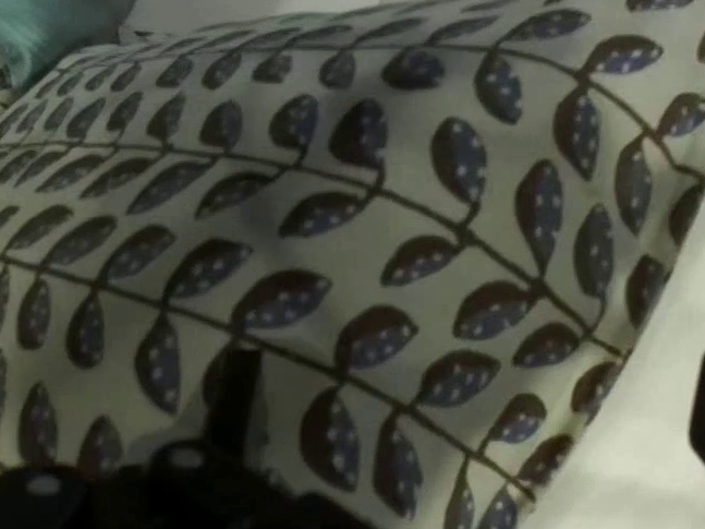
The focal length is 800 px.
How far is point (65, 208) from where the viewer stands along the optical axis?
0.662 ft

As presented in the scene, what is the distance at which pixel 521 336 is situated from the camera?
165 millimetres

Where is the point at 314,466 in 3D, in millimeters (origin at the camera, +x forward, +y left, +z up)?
(150, 7, -38)

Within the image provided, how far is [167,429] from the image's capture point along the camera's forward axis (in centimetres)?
15.4

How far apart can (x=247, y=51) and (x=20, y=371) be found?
0.328 ft

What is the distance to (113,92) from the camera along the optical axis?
0.235 m

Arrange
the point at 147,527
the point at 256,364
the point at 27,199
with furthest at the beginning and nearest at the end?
1. the point at 27,199
2. the point at 256,364
3. the point at 147,527

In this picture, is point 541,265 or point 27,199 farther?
point 27,199

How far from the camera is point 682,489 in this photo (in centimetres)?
24.4

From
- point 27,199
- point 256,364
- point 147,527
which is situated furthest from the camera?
point 27,199

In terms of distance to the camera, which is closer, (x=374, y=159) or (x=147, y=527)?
(x=147, y=527)

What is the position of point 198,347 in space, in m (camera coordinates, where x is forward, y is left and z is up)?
(0.159, 0.031, -0.017)

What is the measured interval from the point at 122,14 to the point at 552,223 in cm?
30.6

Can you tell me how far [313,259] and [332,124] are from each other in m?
0.034

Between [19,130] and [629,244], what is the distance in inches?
7.50

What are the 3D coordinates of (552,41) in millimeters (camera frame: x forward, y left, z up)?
(177, -43, 48)

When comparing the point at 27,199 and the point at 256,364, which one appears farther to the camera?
the point at 27,199

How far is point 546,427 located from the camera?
17.2cm

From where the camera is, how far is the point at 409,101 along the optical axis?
17.4 cm

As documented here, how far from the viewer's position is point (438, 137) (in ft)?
0.555

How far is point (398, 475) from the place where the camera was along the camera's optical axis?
15.5 cm

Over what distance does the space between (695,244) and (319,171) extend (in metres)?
0.133

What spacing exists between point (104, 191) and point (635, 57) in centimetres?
12.8
